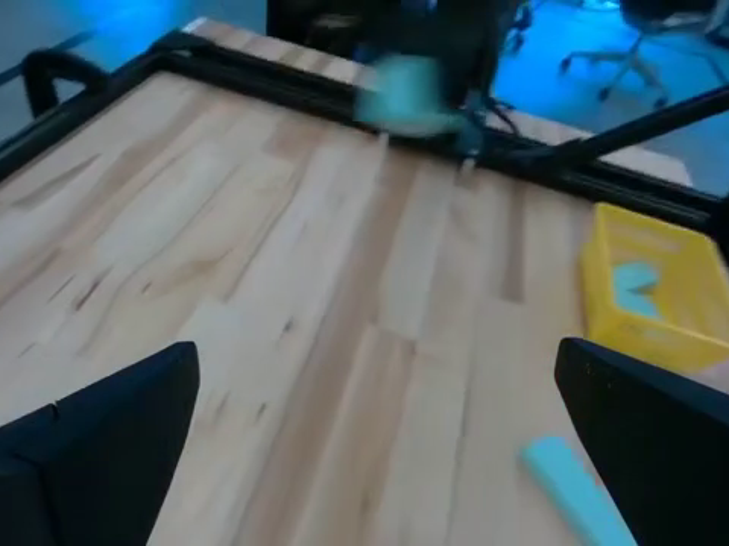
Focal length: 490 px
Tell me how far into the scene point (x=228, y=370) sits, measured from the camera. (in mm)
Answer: approximately 349 mm
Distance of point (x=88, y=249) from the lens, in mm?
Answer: approximately 398 mm
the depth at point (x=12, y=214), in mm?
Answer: approximately 406 mm
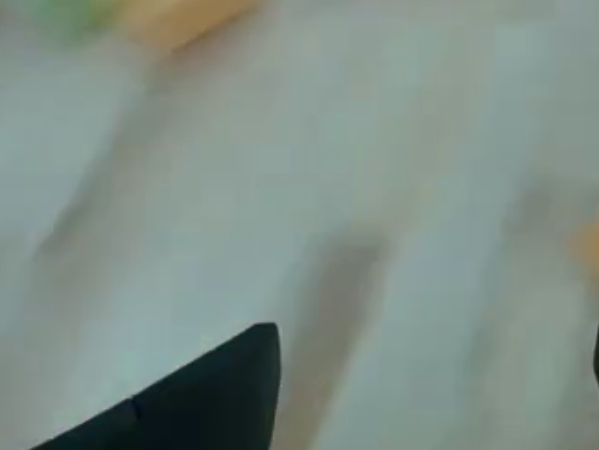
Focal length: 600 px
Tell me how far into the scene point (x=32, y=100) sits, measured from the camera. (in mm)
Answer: approximately 273 mm
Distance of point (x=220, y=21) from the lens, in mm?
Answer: approximately 289 mm
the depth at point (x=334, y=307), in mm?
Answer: approximately 254 mm
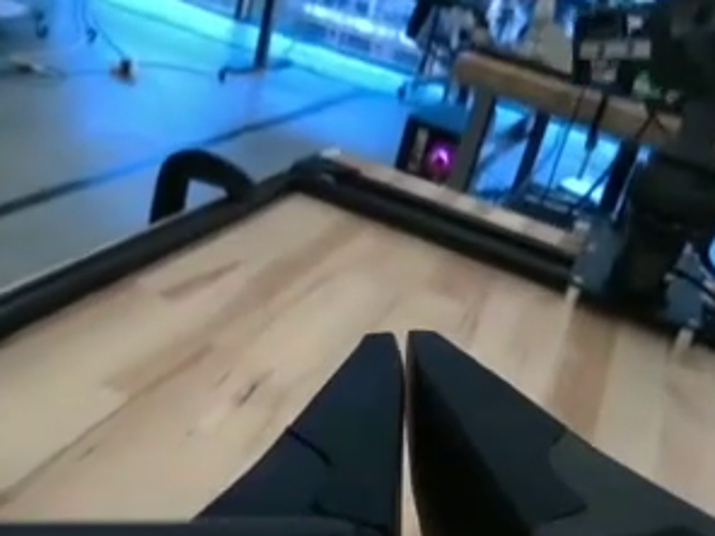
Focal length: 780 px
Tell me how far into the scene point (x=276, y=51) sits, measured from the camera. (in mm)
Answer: approximately 5102 mm
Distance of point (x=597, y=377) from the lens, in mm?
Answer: approximately 643 mm
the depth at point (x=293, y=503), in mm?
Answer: approximately 62 mm
